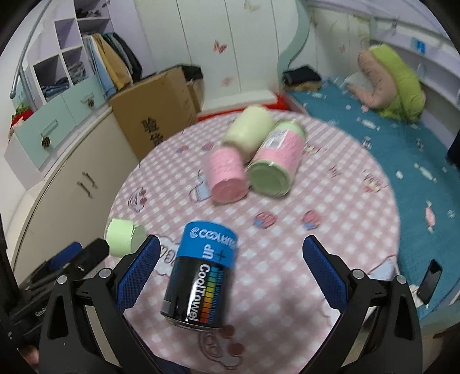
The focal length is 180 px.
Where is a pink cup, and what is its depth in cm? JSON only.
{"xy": [227, 182], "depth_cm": 24.1}
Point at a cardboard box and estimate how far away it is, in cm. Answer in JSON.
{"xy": [155, 108], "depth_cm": 90.2}
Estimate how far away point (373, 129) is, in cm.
77.1
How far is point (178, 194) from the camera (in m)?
0.31
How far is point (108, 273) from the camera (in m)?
0.06
